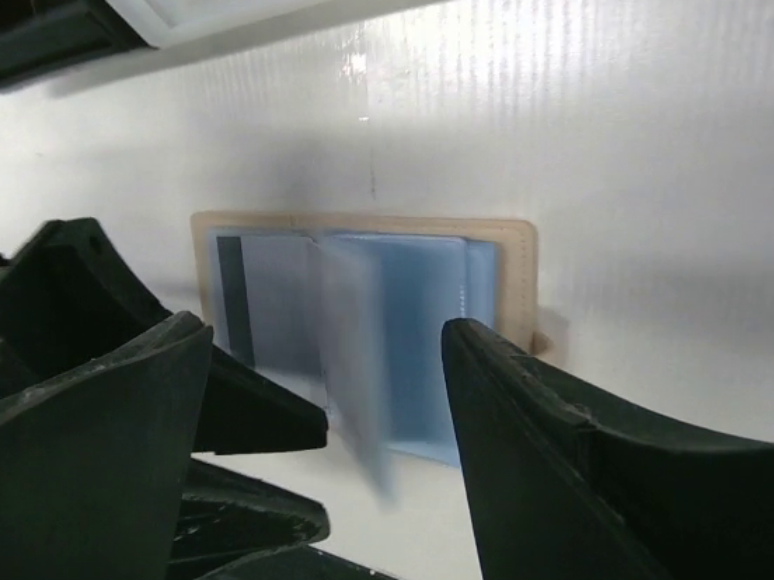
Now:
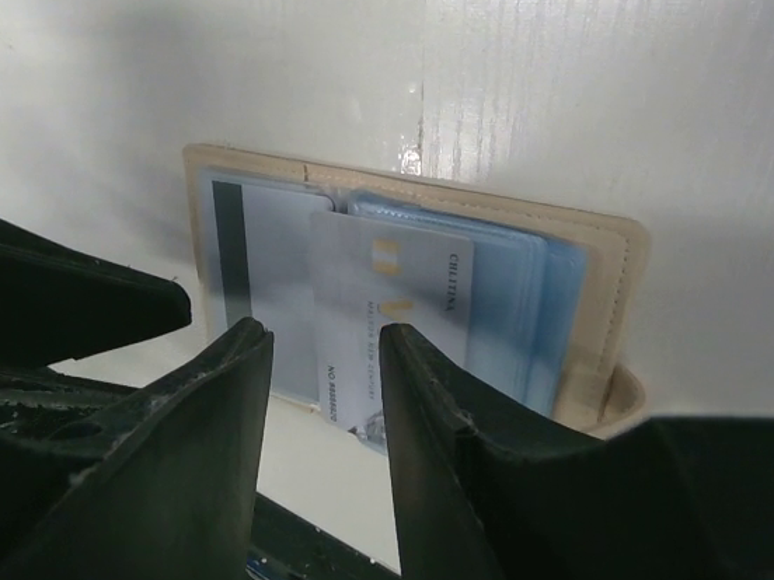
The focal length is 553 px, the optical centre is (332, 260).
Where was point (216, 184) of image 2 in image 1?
[220, 238]
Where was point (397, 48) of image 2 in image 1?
[350, 123]
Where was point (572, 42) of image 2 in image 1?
[464, 107]
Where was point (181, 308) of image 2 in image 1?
moved
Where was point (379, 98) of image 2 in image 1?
[341, 159]
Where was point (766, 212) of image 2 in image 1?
[601, 201]
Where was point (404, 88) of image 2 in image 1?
[358, 150]
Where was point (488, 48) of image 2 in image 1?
[411, 117]
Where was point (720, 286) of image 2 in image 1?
[586, 257]
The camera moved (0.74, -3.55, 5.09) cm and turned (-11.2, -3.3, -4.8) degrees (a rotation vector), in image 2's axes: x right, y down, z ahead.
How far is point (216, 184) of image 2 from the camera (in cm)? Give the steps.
Same point in image 1: (220, 238)
Lens distortion: small
Corrected for the turn = (220, 238) rotated by (11.2, 3.3, 4.8) degrees = (257, 120)
Disparity in y = 120 − 184 = -64 px
Pixels from centre = 120 − 260 = -140 px
Depth = (focal length × move down − pixels from centre × move ahead) / disparity = (553 × (-3.55) − (-140) × 5.09) / (-64) = (-1963.15 − (-712.6)) / (-64) = -1250.55 / (-64) = 19.5 cm
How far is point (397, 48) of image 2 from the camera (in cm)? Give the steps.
Same point in image 1: (350, 123)
Lens distortion: small
Corrected for the turn = (350, 123) rotated by (11.2, 3.3, 4.8) degrees = (402, 4)
Disparity in y = 4 − 48 = -44 px
Pixels from centre = 4 − 260 = -256 px
Depth = (focal length × move down − pixels from centre × move ahead) / disparity = (553 × (-3.55) − (-256) × 5.09) / (-44) = (-1963.15 − (-1303.04)) / (-44) = -660.11 / (-44) = 15.0 cm
